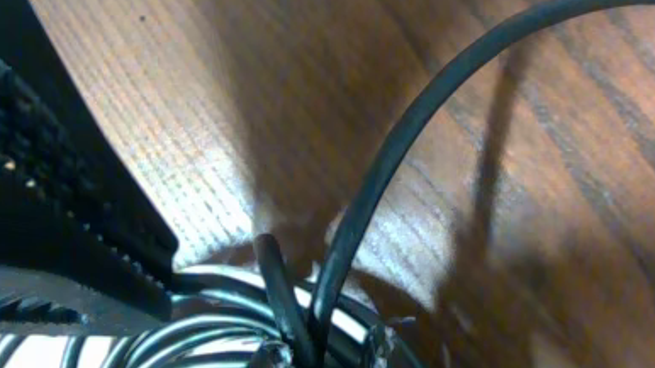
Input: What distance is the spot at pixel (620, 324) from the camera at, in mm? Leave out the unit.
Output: 114
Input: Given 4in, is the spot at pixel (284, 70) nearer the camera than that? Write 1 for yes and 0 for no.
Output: 0
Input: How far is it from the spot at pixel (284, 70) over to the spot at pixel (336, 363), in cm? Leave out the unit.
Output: 7.2
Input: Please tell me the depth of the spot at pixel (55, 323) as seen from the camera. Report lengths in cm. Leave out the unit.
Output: 9.1
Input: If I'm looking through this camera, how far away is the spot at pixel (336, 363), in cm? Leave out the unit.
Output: 11.3
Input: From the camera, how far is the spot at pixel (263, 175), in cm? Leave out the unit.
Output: 14.2
